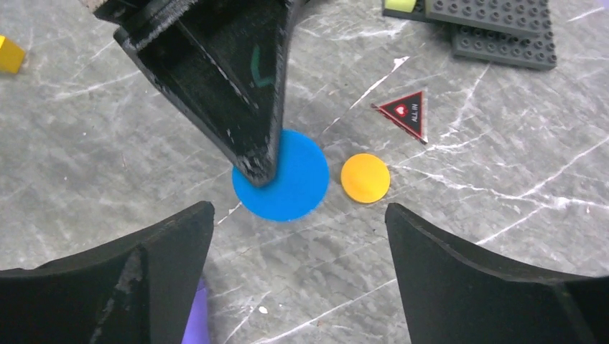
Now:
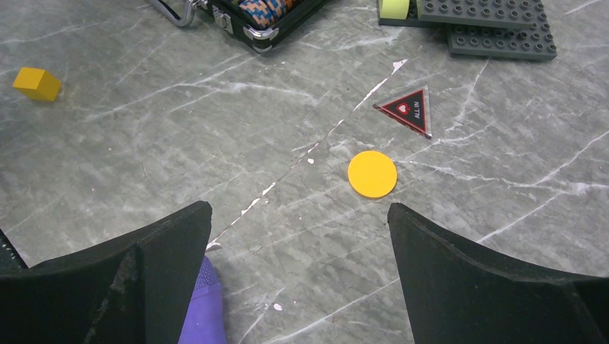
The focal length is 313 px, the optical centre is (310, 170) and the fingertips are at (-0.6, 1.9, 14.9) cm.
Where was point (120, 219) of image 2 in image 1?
[97, 213]
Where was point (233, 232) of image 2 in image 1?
[219, 232]
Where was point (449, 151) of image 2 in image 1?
[443, 158]
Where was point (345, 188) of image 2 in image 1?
[337, 190]
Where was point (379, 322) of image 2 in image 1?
[362, 326]
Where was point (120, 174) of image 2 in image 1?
[96, 163]
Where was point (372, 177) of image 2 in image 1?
[365, 181]
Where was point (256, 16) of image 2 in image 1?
out of view
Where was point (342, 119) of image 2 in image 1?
[338, 117]
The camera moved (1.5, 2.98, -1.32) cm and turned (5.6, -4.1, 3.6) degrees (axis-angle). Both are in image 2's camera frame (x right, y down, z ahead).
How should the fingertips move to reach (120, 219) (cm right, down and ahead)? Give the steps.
Same point in image 1: (97, 213)
Lens distortion: small
With the camera's turn undone = (97, 213) rotated by (-5.6, 4.1, -3.6) degrees = (128, 254)
Shift in y = 254 − 219 = 35 px
Pixels from centre = 254 − 170 = 84 px
Depth = (focal length × move down − pixels from centre × move ahead) / shift = (313 × 2.98 − 84 × (-1.32)) / 35 = (932.74 − (-110.88)) / 35 = 1043.62 / 35 = 29.8 cm
Right of the camera ≈ -18.3 cm
Down from the camera ≈ 4.7 cm
From the fingertips = (right, down, depth) − fingertips = (-18.3, 4.7, 29.8) − (-0.6, 1.9, 14.9) = (-17.7, 2.8, 14.9) cm
Between the fingers? no
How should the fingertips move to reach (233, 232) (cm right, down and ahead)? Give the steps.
Same point in image 1: (219, 232)
Lens distortion: small
With the camera's turn undone = (219, 232) rotated by (-5.6, 4.1, -3.6) degrees = (246, 268)
Shift in y = 268 − 232 = 36 px
Pixels from centre = 268 − 170 = 98 px
Depth = (focal length × move down − pixels from centre × move ahead) / shift = (313 × 2.98 − 98 × (-1.32)) / 36 = (932.74 − (-129.36)) / 36 = 1062.1 / 36 = 29.5 cm
Right of the camera = (x − centre x) × depth / focal length = (233 − 310) × 29.5 / 313 = -7.3 cm
Down from the camera = (y − centre y) × depth / focal length = (232 − 170) × 29.5 / 313 = 5.8 cm
From the fingertips = (right, down, depth) − fingertips = (-7.3, 5.8, 29.5) − (-0.6, 1.9, 14.9) = (-6.7, 3.9, 14.6) cm
Between the fingers? no
